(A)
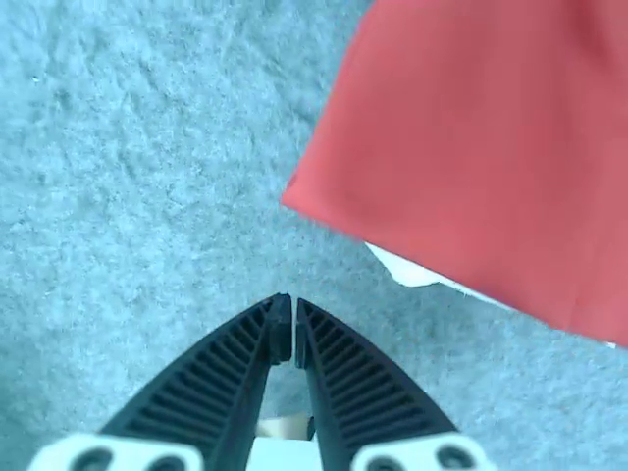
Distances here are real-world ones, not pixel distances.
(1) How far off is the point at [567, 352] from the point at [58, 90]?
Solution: 309 millimeters
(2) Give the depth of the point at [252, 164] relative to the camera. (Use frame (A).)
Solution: 228 millimeters
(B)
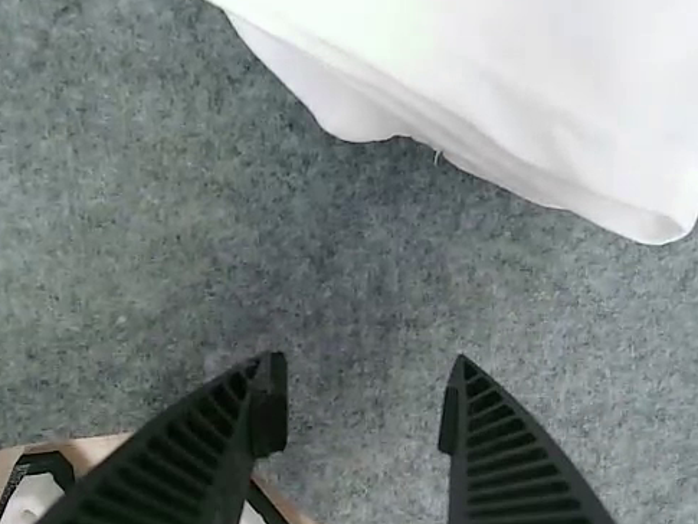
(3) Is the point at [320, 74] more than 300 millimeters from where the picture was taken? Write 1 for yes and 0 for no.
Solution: 0
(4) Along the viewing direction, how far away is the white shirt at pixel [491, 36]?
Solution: 149 millimeters
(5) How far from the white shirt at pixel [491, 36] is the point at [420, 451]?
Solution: 157 millimeters
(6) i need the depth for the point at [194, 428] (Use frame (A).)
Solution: 84 millimeters
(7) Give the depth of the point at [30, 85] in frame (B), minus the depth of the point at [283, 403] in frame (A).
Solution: -69 millimeters
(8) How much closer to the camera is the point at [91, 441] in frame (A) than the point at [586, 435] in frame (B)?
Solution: 181 millimeters
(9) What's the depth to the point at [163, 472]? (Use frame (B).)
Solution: 93 millimeters
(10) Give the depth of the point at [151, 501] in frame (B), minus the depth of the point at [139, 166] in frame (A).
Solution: -141 millimeters
